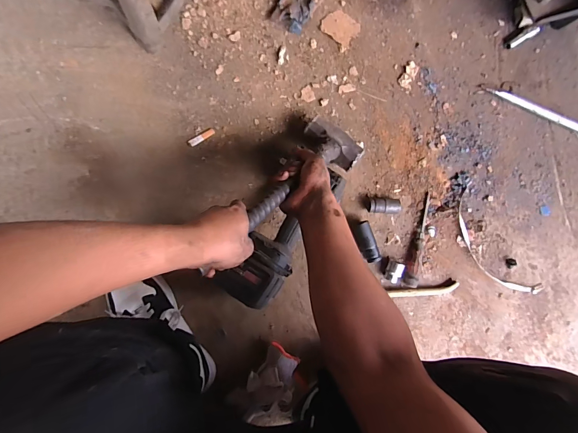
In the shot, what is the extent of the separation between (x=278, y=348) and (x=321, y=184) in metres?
0.334

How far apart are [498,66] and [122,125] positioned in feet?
2.457

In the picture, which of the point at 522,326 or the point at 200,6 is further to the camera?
the point at 522,326

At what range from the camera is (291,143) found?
0.661 m

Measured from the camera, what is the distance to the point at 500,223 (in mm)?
703

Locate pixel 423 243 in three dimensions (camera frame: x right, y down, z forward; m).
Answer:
(0.264, 0.054, 0.678)

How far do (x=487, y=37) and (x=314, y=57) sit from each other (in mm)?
362

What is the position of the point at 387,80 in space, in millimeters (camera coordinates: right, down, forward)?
(195, -269, 681)

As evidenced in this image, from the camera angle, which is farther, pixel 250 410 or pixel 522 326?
pixel 522 326

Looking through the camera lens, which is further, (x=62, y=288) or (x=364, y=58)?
(x=364, y=58)

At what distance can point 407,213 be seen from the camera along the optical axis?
0.691 m

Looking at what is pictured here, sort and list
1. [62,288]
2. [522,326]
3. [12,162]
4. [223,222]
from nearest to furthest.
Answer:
[62,288], [223,222], [12,162], [522,326]

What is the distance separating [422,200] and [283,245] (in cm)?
30.6

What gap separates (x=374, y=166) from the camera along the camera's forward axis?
68.3 centimetres

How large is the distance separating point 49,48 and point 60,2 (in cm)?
8.2

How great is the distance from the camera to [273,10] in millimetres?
648

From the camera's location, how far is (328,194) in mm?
488

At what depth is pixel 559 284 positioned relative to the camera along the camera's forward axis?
71.1cm

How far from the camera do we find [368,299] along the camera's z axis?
39.0cm

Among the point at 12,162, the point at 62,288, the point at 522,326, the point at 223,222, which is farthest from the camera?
the point at 522,326

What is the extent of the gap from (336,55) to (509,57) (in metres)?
0.362

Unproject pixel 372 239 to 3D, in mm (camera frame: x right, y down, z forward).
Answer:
(159, 44, 656)

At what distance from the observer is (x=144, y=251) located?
293 millimetres
